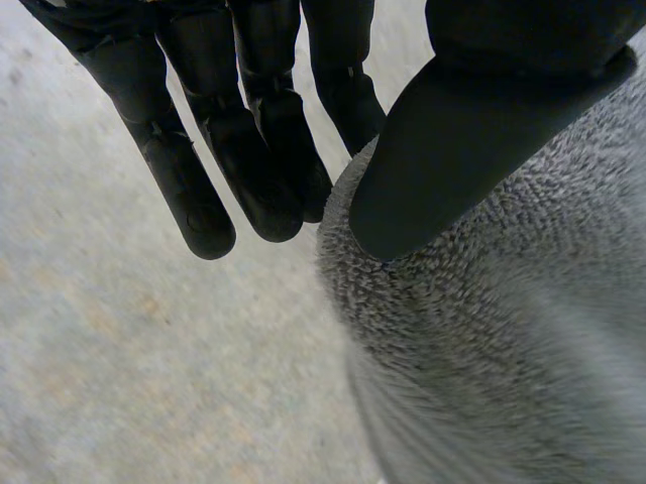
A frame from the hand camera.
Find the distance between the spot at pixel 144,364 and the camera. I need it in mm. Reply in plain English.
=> Looking through the camera, the spot at pixel 144,364 is about 527 millimetres away.
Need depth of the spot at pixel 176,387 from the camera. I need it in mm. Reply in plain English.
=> The estimated depth of the spot at pixel 176,387 from the camera is 531 millimetres.
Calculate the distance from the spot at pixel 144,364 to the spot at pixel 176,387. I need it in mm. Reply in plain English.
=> Taking depth into account, the spot at pixel 144,364 and the spot at pixel 176,387 are 52 millimetres apart.
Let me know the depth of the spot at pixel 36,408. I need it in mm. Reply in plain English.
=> Seen from the camera, the spot at pixel 36,408 lies at a depth of 489 millimetres.
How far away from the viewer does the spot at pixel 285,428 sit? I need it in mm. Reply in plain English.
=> The distance between the lens and the spot at pixel 285,428 is 556 millimetres.
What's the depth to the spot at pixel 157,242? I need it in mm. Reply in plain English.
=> The camera is separated from the spot at pixel 157,242 by 560 millimetres.
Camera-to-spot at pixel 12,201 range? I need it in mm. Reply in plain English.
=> Seen from the camera, the spot at pixel 12,201 lies at a depth of 524 millimetres.
